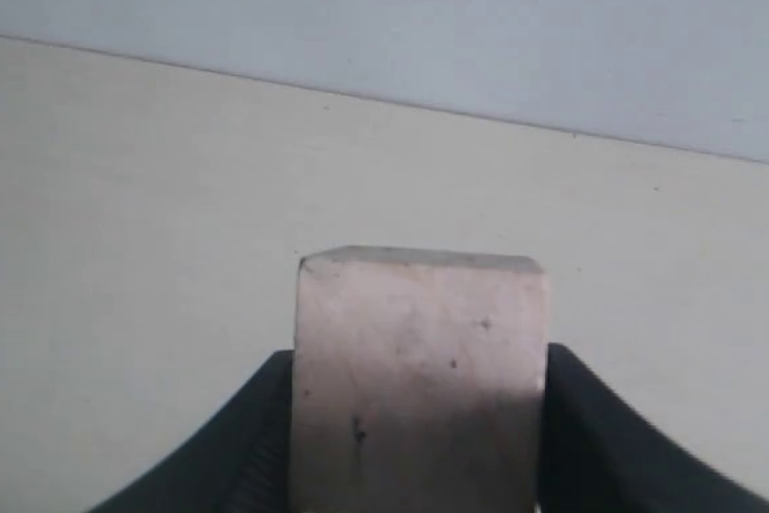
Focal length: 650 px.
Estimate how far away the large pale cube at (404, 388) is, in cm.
9.7
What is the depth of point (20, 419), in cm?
45.6
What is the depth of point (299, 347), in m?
0.10
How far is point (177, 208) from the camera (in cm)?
49.8
